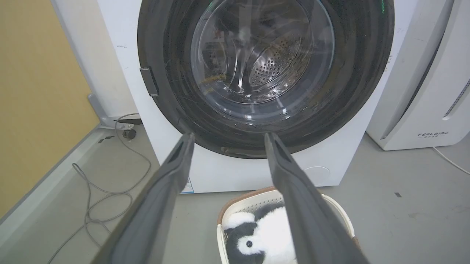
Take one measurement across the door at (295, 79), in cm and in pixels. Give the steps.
Physical size ≈ 48.4 cm
Edges: (143, 79), (379, 79)
Apparent size = 379 - 143 = 236 px
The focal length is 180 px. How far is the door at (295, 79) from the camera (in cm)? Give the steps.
Distance = focal length * physical size / apparent size = 180 * 48.4 / 236 = 36.9 cm
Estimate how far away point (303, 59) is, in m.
0.418
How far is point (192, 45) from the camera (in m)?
0.372
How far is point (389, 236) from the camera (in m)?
0.511
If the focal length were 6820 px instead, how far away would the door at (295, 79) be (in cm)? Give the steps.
Distance = focal length * physical size / apparent size = 6820 * 48.4 / 236 = 1398.7 cm
